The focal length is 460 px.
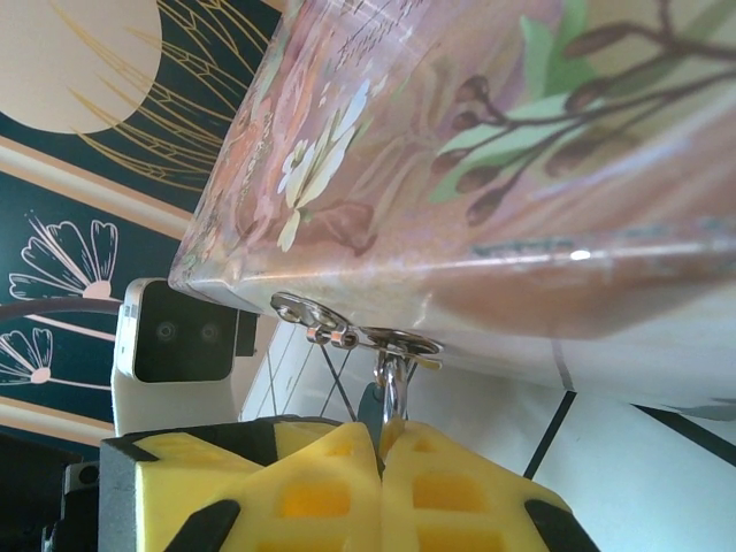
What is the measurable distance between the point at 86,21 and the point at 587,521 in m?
0.729

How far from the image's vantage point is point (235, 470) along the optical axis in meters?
0.115

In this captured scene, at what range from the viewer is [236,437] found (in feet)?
0.597

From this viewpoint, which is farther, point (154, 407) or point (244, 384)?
point (244, 384)

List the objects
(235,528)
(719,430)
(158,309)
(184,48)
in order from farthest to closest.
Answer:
(184,48) → (158,309) → (719,430) → (235,528)

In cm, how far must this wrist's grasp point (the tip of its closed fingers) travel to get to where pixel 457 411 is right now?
11.0

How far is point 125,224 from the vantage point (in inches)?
25.06

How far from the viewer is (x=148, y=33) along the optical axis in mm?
591

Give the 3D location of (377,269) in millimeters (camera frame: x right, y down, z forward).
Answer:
(1, -2, 62)

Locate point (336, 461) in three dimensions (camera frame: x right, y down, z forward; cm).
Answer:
(-0.5, 3.0, 7.4)

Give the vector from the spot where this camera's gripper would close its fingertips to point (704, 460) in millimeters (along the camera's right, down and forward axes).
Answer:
(75, 7, 10)

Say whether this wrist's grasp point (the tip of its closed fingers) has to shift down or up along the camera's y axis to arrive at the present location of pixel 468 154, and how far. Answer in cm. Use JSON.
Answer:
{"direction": "up", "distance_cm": 5.0}

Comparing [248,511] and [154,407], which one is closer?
[248,511]

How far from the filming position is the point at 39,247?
24.33 inches

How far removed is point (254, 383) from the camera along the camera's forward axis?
0.639 metres

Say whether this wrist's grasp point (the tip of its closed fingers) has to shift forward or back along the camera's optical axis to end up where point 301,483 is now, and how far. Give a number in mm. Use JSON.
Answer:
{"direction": "back", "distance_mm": 23}

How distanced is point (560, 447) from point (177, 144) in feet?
2.084

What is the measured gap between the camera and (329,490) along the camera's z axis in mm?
69

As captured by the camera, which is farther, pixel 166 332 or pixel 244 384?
pixel 244 384

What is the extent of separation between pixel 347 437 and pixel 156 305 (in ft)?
0.429

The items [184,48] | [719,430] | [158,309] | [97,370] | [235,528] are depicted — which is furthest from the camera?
[97,370]

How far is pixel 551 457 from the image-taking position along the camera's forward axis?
0.141 m

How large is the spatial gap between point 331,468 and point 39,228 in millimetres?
705

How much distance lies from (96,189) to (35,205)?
8.0 cm

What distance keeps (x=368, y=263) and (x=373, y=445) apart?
0.115 feet

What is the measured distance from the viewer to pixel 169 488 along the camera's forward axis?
112 mm

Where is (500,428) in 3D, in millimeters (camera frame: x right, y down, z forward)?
(49, 54, 167)
